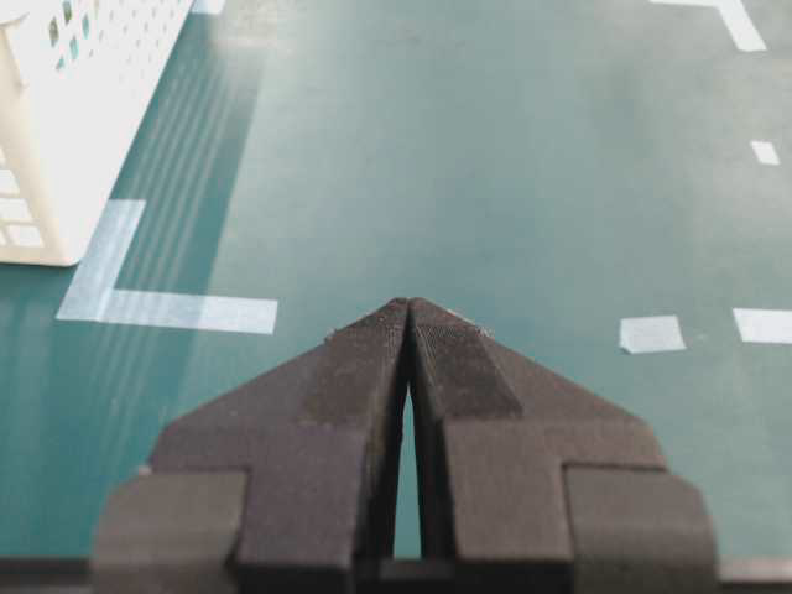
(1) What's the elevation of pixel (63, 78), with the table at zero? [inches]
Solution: 3.2 inches
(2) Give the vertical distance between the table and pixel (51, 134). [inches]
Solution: 2.7 inches
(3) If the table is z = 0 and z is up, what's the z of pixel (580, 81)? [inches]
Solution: 0.0 inches
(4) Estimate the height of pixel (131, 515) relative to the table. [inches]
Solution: 7.5 inches
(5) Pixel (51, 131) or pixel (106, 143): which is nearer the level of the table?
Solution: pixel (106, 143)
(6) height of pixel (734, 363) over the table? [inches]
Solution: 0.0 inches
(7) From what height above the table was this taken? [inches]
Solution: 9.7 inches
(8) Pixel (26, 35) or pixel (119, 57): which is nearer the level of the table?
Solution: pixel (119, 57)
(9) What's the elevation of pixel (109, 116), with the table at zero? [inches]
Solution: 1.4 inches
